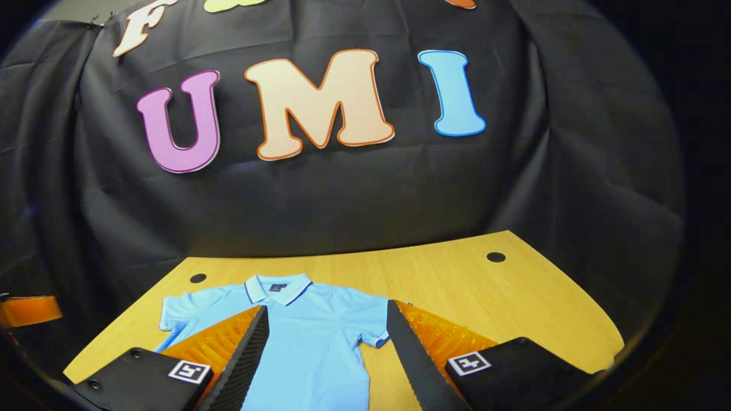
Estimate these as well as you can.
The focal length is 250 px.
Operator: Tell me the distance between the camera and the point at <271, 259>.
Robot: 67.0cm
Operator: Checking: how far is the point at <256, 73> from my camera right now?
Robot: 50.0cm
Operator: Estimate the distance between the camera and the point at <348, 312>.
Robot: 44.4cm
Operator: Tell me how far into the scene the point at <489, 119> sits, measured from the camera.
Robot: 64.0cm
